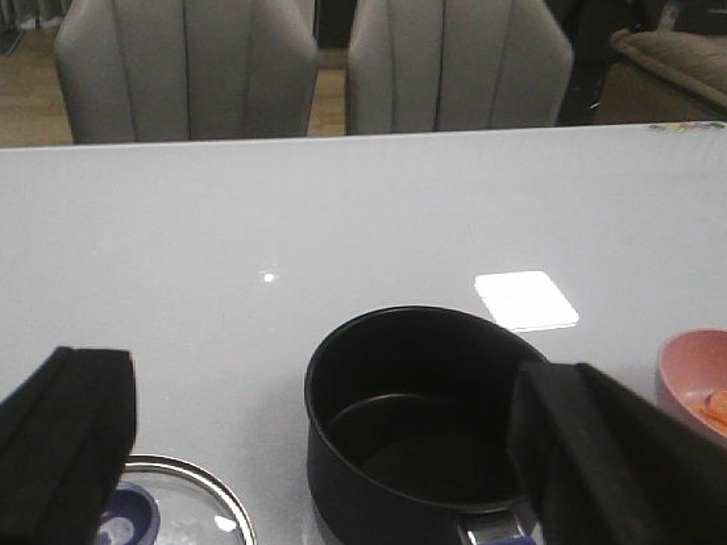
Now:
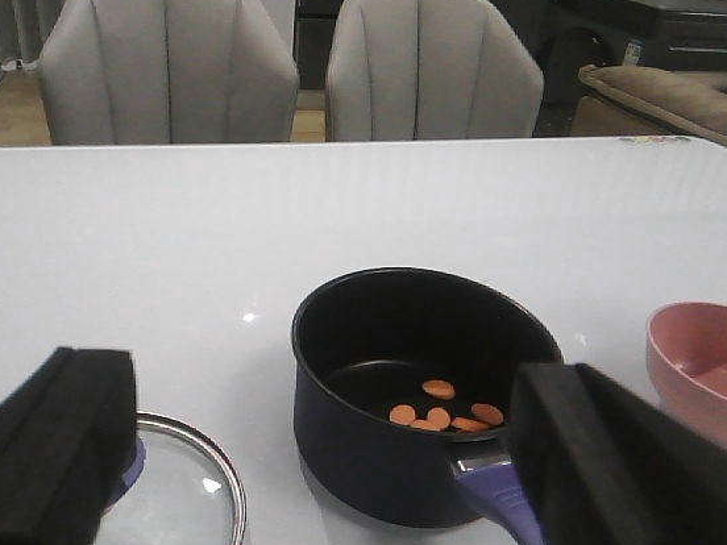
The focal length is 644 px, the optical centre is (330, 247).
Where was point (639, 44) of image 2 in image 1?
[676, 6]
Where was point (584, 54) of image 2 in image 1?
[617, 16]
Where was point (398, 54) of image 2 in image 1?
[421, 28]
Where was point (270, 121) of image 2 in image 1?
[290, 102]
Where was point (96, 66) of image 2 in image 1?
[113, 47]
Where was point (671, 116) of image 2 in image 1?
[704, 88]
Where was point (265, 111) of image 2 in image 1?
[284, 90]
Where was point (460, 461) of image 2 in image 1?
[470, 532]
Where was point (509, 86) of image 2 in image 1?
[536, 61]
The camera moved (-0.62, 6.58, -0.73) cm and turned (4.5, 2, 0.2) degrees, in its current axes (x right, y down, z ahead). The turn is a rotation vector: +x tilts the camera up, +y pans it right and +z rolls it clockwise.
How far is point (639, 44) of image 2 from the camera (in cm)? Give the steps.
Same point in image 1: (676, 6)
Lens distortion: small
With the camera's turn undone = (676, 6) rotated by (-4.5, -2, -0.2) degrees = (639, 65)
Disparity in y = 65 - 44 = 21 px
Pixels from centre = 65 - 247 = -182 px
Depth = (focal length · move down - pixels from centre · move ahead) / disparity = (644 · 6.58 - (-182) · (-0.73)) / 21 = (4237.52 - 132.86) / 21 = 4104.66 / 21 = 195.5 cm
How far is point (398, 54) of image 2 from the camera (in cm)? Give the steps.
Same point in image 1: (421, 28)
Lens distortion: small
With the camera's turn undone = (421, 28) rotated by (-4.5, -2, -0.2) degrees = (396, 84)
Disparity in y = 84 - 54 = 30 px
Pixels from centre = 84 - 247 = -163 px
Depth = (focal length · move down - pixels from centre · move ahead) / disparity = (644 · 6.58 - (-163) · (-0.73)) / 30 = (4237.52 - 118.99) / 30 = 4118.53 / 30 = 137.3 cm
